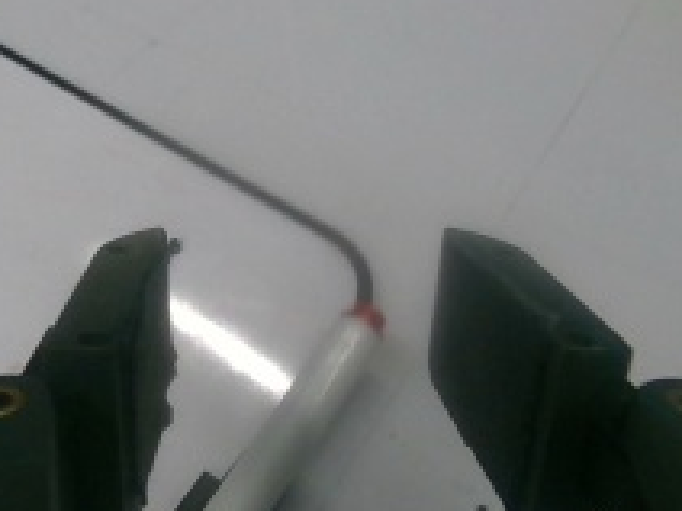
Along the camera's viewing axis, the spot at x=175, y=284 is 16.1cm out.
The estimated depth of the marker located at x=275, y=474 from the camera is 13.8cm.
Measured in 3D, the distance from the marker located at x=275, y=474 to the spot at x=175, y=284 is 5.0cm.
